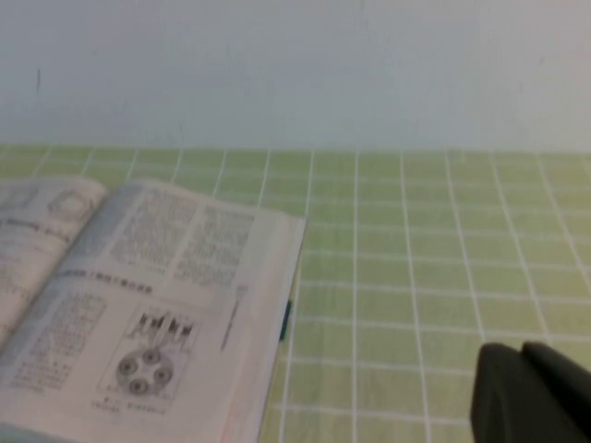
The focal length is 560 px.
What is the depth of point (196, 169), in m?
0.602
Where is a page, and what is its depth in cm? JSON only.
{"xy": [158, 305], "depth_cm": 43.1}
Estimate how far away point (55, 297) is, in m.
0.422
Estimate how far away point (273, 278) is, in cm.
47.5
